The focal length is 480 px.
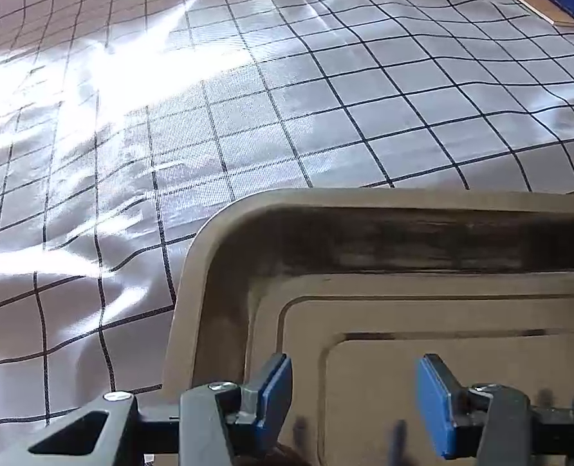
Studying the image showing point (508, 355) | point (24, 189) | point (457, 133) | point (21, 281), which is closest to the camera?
point (508, 355)

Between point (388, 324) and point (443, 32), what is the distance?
0.264 m

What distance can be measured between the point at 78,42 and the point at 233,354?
377 mm

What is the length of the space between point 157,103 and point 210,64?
56 mm

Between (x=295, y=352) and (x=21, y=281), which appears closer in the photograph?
(x=295, y=352)

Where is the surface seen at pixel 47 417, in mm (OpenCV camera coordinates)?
(-119, 86, 199)

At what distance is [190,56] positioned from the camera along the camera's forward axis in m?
0.362

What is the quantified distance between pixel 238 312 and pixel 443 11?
342mm

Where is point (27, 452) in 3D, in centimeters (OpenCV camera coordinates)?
(-4.8, 3.7, 7.0)

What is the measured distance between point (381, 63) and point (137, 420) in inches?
11.47

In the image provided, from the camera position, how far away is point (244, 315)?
0.693ft

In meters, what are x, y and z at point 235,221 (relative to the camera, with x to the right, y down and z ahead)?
(-0.023, -0.005, 0.213)

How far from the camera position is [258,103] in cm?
30.1

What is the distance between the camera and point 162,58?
0.368 metres

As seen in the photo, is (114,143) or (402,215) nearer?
(402,215)

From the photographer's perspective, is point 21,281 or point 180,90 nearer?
point 21,281

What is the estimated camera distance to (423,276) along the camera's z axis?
21.8 cm

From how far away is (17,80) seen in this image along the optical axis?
39.4cm

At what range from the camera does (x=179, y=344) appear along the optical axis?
0.181 metres

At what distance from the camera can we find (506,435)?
7.2cm

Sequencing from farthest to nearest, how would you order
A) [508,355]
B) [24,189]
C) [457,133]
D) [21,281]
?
[24,189] → [457,133] → [21,281] → [508,355]

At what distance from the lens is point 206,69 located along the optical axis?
33.6 cm

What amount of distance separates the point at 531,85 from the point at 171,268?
0.281 meters
